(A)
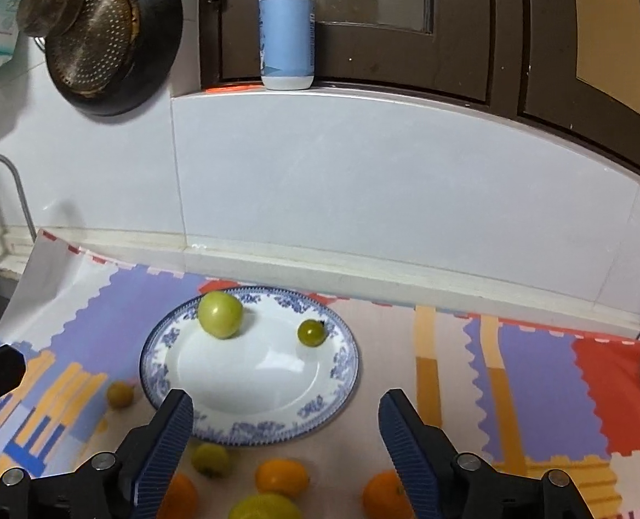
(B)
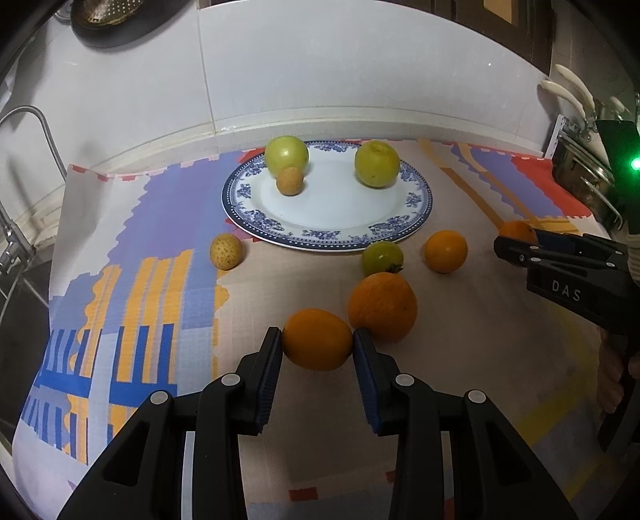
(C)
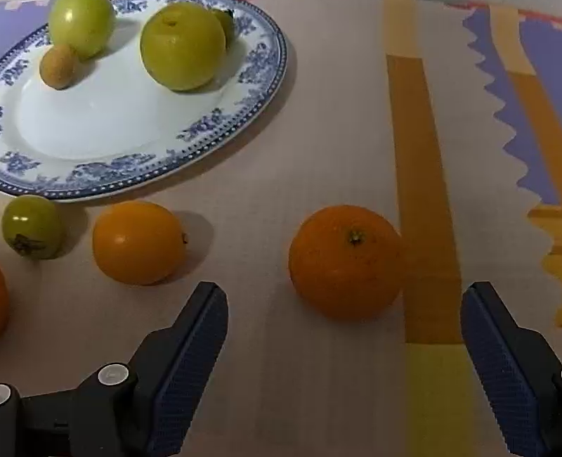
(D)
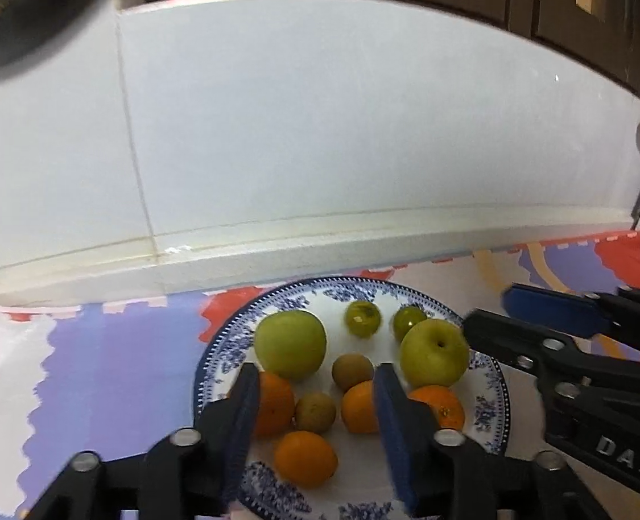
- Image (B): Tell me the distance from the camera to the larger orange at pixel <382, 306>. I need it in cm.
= 12.1
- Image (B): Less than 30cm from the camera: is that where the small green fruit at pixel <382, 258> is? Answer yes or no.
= Yes
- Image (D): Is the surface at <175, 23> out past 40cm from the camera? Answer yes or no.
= No
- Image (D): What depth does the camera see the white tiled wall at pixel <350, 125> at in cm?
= 26.1
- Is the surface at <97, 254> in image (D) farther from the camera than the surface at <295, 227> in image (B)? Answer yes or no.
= Yes
